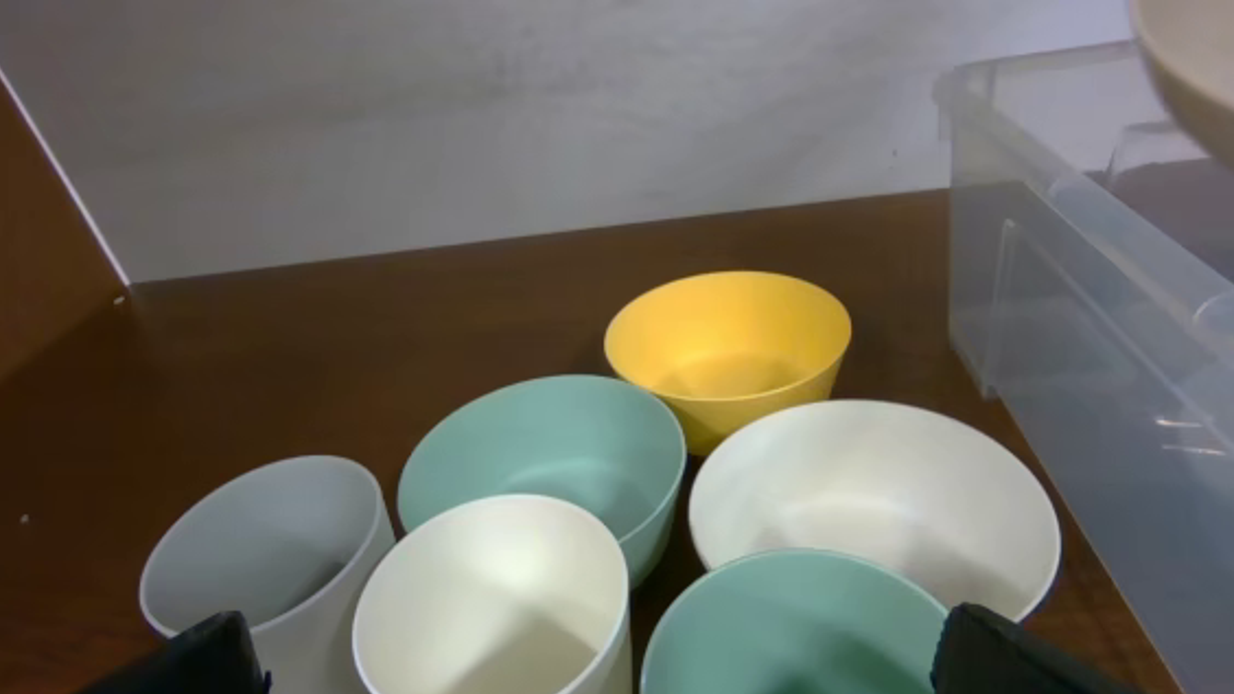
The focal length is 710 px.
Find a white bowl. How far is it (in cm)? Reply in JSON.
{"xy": [869, 480], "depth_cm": 29.4}
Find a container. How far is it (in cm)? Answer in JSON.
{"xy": [1125, 252], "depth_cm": 19.2}
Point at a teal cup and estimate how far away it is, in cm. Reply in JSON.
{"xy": [572, 436], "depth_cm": 34.5}
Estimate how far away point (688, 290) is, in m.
0.40
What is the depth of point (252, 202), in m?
0.62
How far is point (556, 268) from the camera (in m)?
0.55
